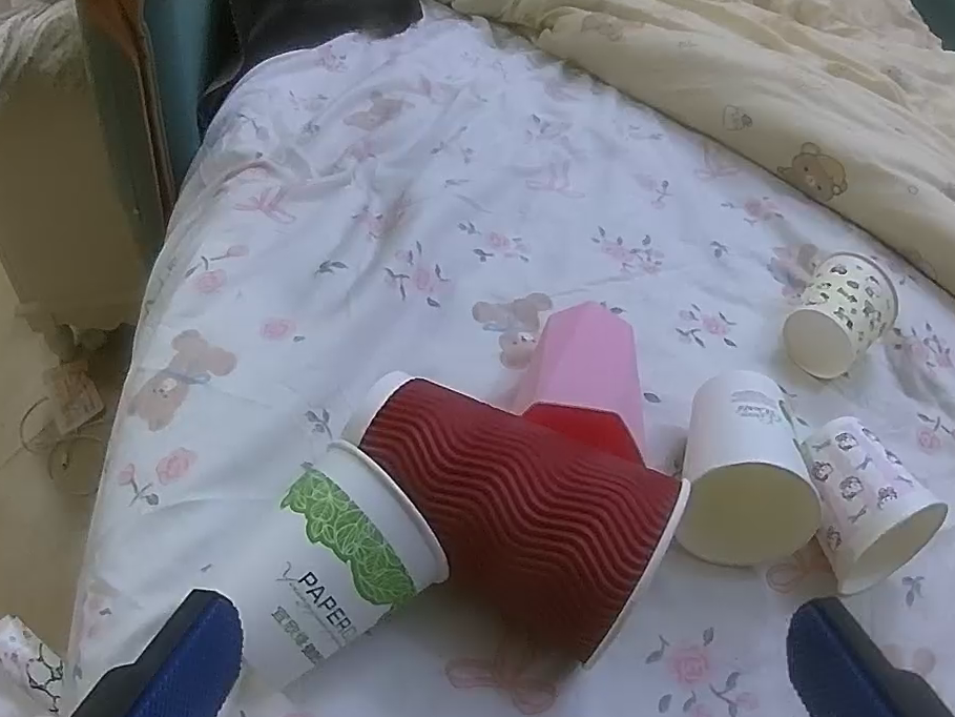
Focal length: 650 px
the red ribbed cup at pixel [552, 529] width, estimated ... 0.070 m
